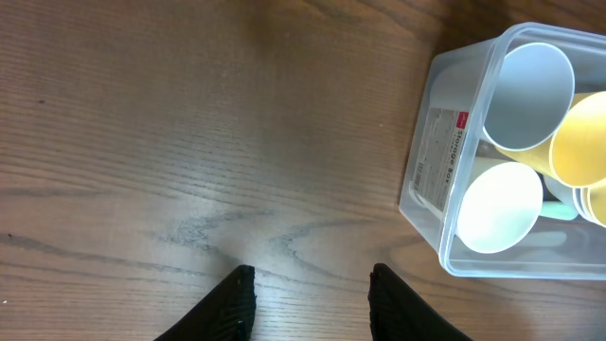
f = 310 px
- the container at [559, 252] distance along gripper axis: 23 cm
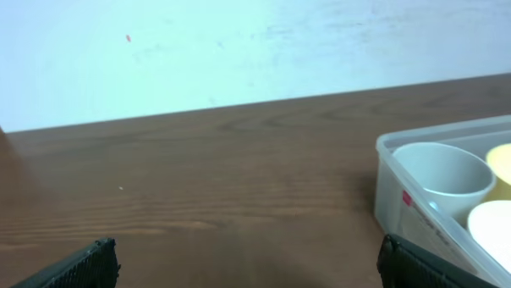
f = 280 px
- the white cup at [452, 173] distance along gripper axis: 15 cm
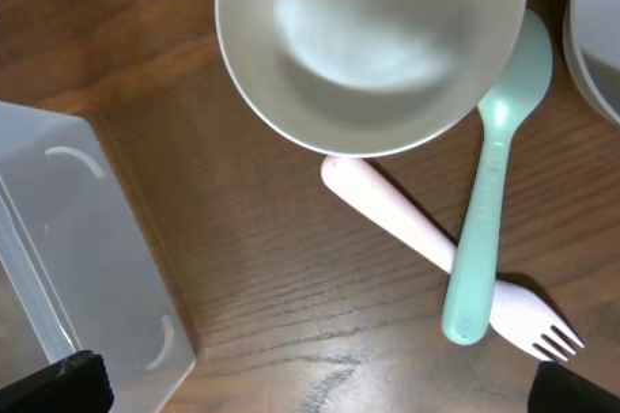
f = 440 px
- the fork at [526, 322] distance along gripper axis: 11 cm
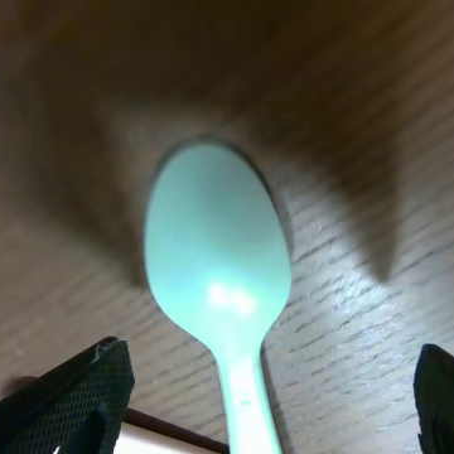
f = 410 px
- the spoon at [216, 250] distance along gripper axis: 1 cm
